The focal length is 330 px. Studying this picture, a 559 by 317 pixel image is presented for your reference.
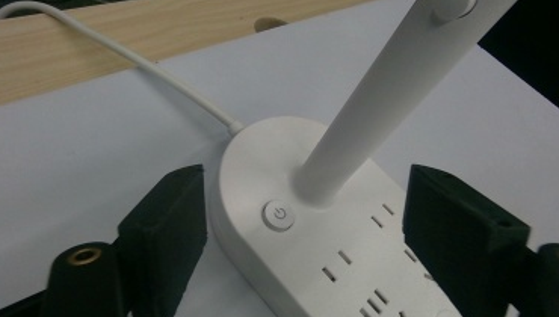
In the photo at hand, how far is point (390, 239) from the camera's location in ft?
0.57

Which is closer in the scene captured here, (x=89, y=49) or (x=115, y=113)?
(x=115, y=113)

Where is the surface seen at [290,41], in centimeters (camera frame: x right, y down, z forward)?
(1.0, -10.6, 30.0)

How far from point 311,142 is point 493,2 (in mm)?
120

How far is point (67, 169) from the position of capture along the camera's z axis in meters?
0.17

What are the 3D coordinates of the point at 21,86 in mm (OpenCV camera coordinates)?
(-169, -47, 213)

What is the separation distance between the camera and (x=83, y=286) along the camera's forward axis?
57mm

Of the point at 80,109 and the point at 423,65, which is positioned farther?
the point at 80,109

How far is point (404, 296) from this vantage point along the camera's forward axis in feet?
0.51

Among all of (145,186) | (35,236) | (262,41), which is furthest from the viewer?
(262,41)

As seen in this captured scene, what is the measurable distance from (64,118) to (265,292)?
5.86 inches

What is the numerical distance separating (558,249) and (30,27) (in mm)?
321

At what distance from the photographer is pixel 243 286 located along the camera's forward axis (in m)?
0.17

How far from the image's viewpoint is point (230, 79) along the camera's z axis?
24.8cm

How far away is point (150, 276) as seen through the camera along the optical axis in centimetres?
6.7

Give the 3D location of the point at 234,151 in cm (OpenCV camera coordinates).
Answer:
(-2.4, -0.4, 17.3)

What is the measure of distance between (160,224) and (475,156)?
30.1cm

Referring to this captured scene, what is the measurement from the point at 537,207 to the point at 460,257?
0.891ft

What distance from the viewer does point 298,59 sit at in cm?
28.9

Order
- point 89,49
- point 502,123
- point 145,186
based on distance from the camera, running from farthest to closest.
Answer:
point 502,123 > point 89,49 > point 145,186

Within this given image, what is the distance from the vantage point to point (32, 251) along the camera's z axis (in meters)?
0.14

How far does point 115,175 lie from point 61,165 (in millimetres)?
27

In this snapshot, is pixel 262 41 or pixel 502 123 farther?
pixel 502 123
